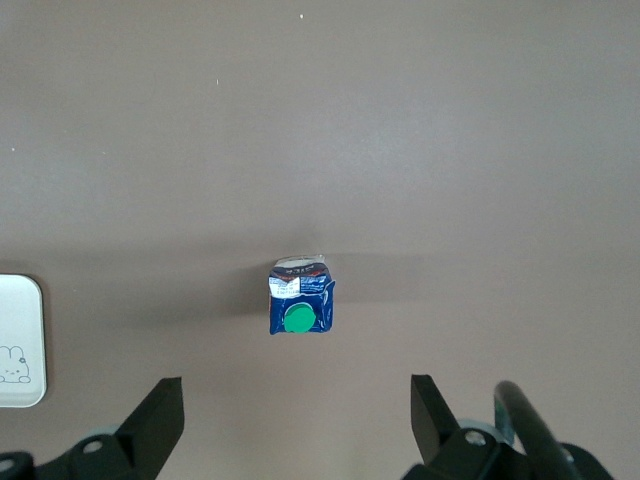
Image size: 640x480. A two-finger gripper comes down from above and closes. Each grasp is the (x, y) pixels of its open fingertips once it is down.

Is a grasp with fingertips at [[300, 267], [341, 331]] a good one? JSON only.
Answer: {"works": false, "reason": "slips"}

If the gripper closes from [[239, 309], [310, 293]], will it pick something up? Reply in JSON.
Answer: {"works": false, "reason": "finger_hits_object"}

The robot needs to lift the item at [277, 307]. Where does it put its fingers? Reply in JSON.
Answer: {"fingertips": [[262, 301], [340, 301]]}

